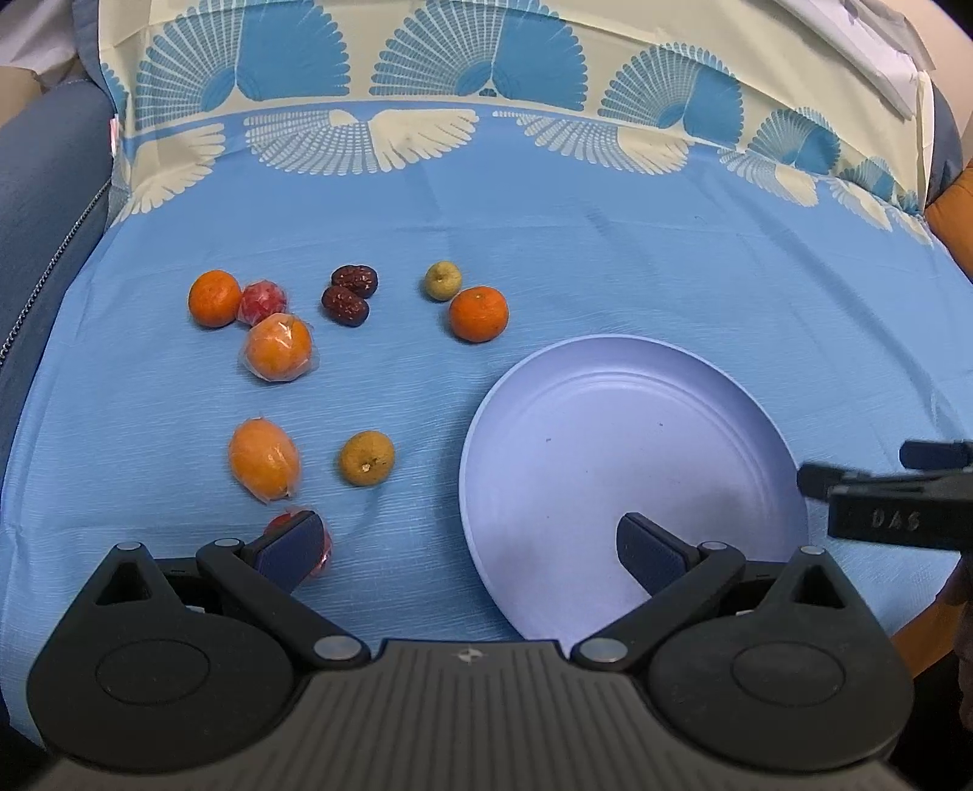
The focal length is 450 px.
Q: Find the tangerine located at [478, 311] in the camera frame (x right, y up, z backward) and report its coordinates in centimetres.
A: (0.3, 5.7, -27.0)
